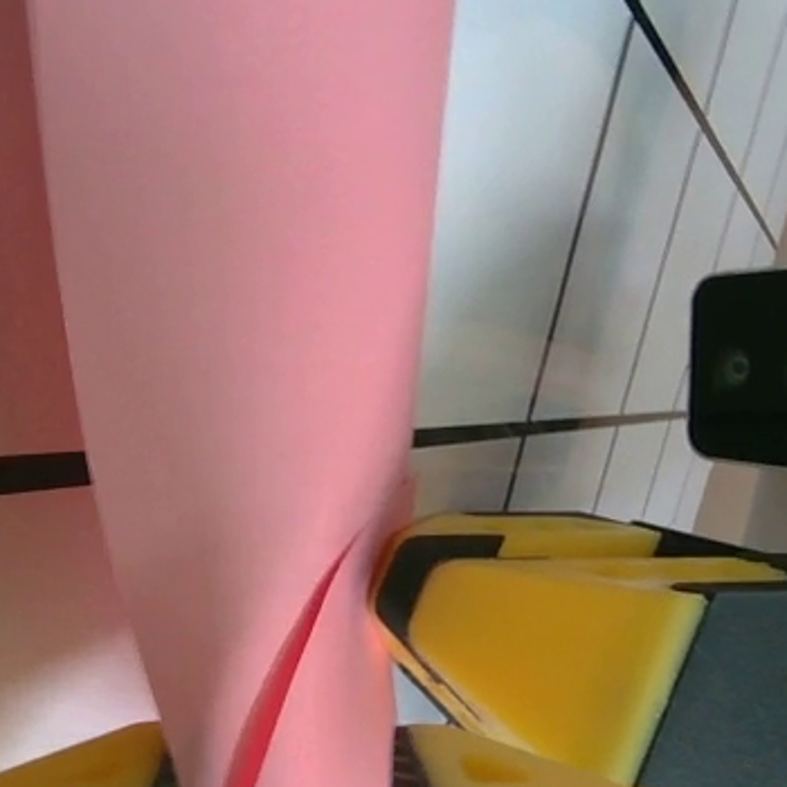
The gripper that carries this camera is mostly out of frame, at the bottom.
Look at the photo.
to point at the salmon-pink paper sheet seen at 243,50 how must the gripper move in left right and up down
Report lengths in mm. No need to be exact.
Move 6 mm to the left and 67 mm up to align with the salmon-pink paper sheet seen at 243,50.
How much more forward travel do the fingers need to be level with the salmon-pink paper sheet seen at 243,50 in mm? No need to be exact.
Roughly 32 mm.
